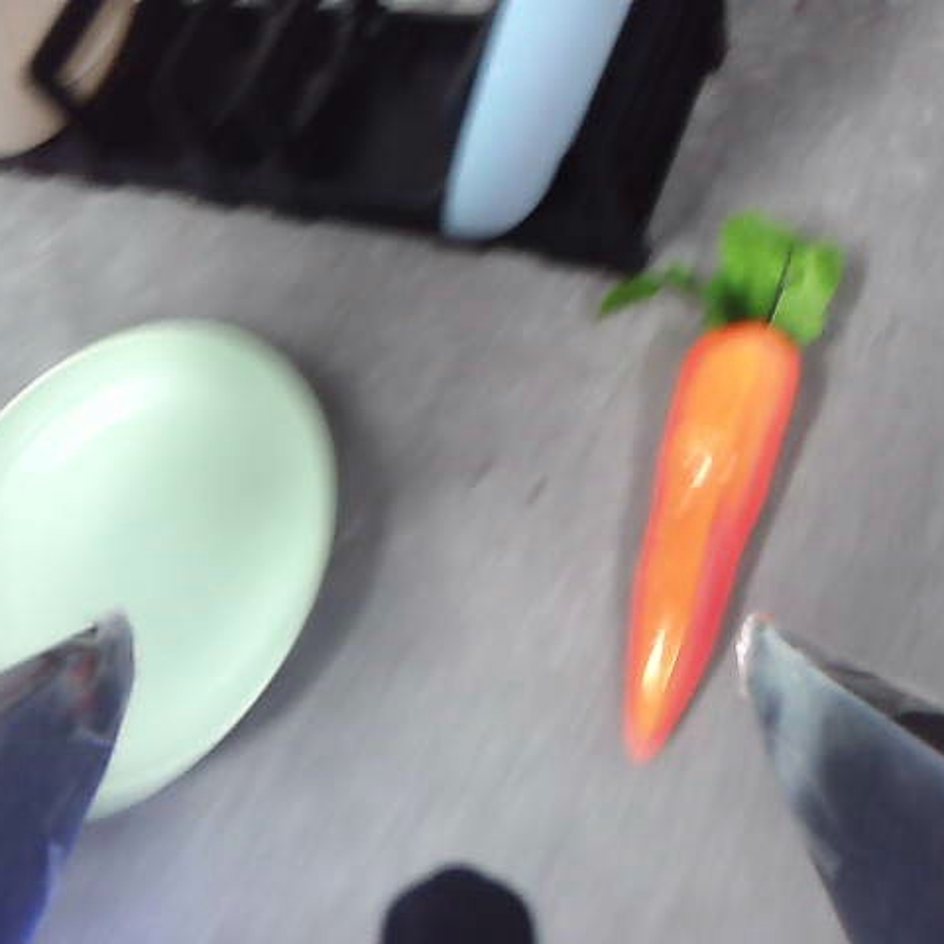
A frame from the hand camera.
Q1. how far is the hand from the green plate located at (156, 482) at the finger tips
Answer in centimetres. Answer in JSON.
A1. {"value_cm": 29.2}

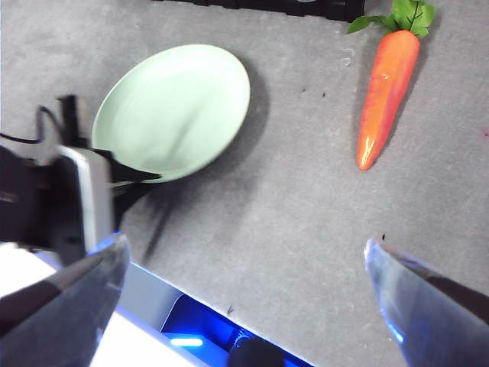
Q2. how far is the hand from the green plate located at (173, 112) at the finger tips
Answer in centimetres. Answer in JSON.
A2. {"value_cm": 33.7}

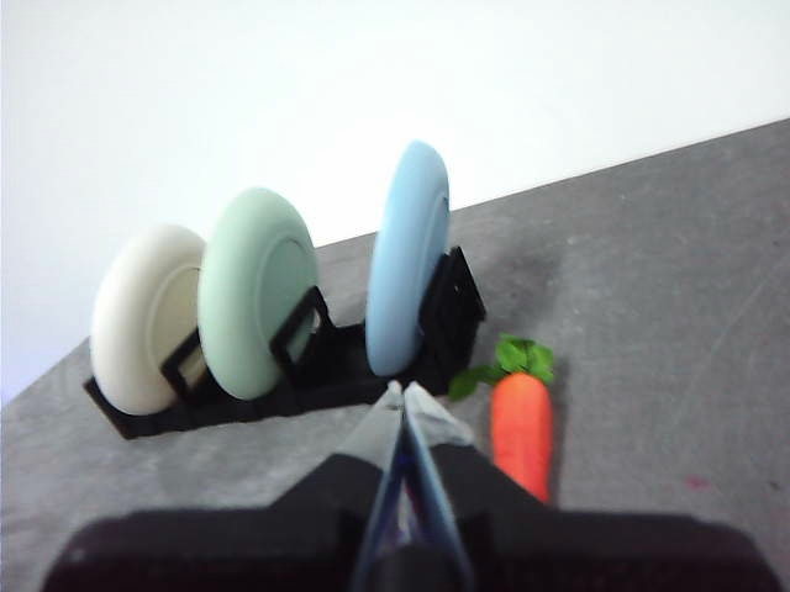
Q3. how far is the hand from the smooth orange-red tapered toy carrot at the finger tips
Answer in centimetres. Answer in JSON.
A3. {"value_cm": 25.2}

